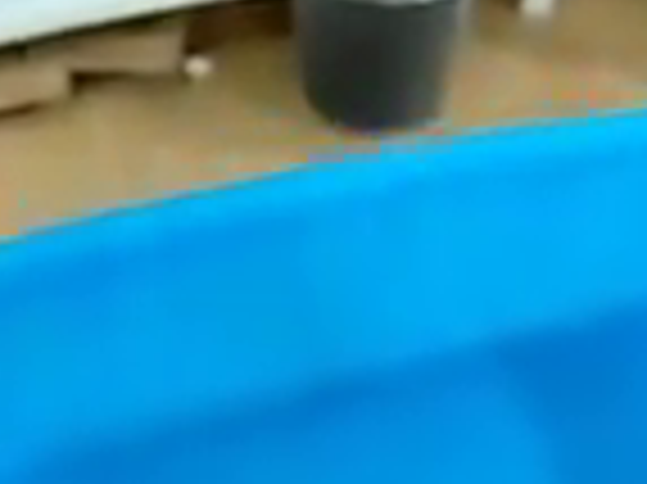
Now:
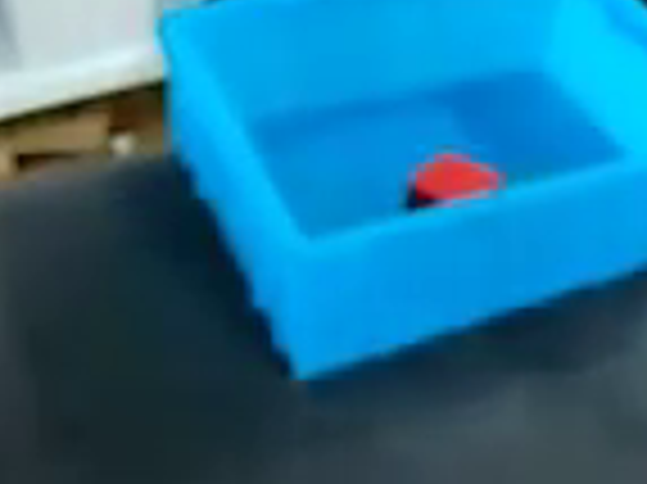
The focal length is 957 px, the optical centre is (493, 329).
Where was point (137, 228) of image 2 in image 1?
out of view
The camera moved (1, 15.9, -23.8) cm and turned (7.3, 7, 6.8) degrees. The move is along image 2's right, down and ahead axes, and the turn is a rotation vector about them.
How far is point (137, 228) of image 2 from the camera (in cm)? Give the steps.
In image 1: out of view, so can't triangulate
Depth by eye ~ 39.5 cm
